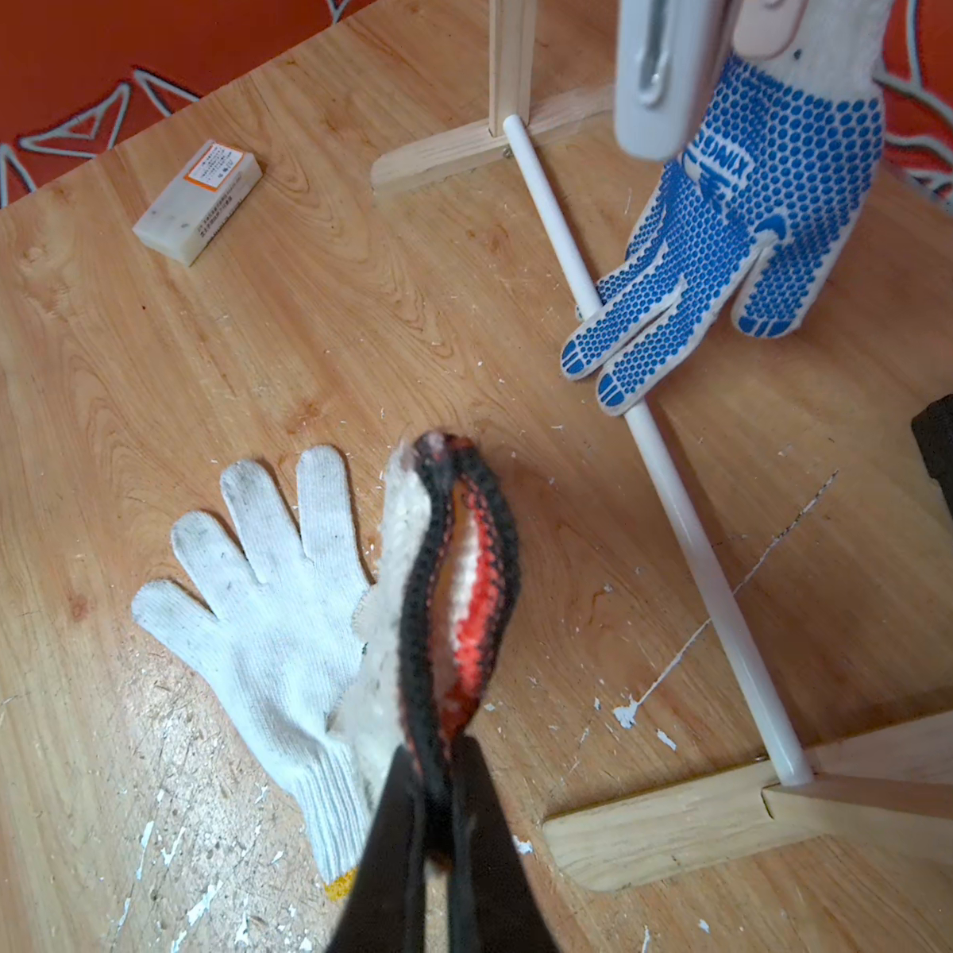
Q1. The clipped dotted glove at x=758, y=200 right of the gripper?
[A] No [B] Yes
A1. B

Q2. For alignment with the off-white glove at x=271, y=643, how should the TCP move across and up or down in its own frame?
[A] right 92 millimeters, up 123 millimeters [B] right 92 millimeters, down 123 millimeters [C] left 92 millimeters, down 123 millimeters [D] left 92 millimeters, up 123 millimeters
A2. C

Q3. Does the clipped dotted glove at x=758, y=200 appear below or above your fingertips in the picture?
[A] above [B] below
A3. A

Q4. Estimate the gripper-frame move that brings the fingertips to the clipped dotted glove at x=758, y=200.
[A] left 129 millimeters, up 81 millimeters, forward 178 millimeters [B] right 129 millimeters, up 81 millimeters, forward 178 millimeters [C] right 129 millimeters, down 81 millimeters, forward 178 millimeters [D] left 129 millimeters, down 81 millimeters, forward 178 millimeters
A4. B

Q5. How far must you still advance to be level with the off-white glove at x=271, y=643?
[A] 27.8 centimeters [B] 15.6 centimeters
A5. B

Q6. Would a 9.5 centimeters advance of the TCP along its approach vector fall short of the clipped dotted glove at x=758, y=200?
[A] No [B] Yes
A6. B

